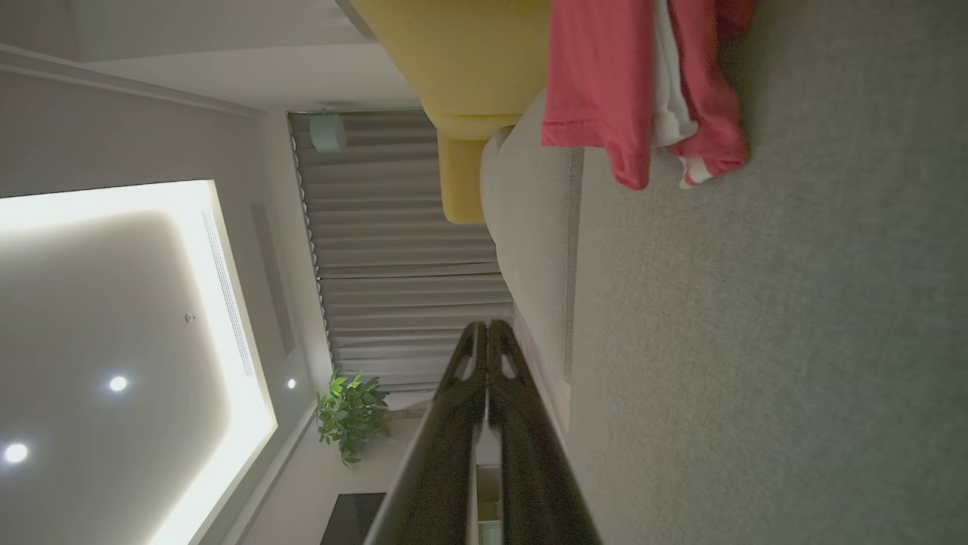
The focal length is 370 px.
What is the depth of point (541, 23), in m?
0.51
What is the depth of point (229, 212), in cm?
289.4
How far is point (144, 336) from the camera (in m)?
2.20
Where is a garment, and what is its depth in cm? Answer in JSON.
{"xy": [606, 84], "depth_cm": 18.6}
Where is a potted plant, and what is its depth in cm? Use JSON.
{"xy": [351, 413], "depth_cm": 332.9}
